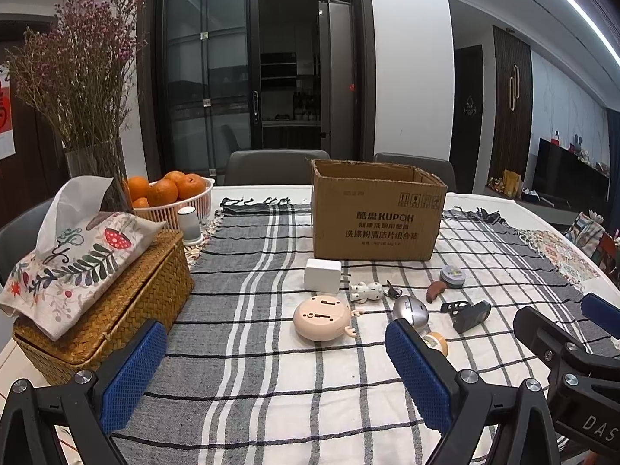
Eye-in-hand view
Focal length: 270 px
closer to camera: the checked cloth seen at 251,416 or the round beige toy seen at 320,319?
The checked cloth.
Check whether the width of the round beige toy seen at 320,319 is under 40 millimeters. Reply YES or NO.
NO.
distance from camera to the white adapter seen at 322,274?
Roughly 38.4 centimeters.
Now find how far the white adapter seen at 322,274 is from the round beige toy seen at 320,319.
Roughly 9.4 centimeters.
